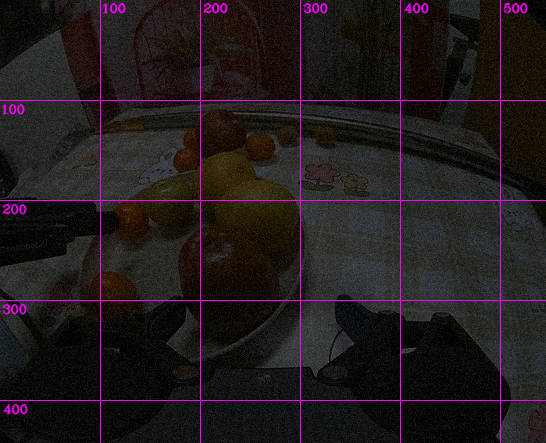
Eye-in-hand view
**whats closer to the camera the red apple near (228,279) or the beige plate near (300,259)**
The red apple, by the look of it.

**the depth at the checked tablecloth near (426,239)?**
Somewhere near 22.0 centimetres.

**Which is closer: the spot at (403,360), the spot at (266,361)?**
Looks like the spot at (403,360).

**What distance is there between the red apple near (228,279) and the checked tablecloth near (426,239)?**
My estimate is 20.2 centimetres.

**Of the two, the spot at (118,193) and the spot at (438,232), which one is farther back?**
I think the spot at (118,193).

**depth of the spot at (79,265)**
I'd say 23.9 centimetres.

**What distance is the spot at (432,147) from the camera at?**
I'd estimate 30.0 centimetres.

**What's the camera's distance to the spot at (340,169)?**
Depth: 30.1 centimetres.

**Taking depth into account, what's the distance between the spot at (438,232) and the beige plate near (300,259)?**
Roughly 16.4 centimetres.

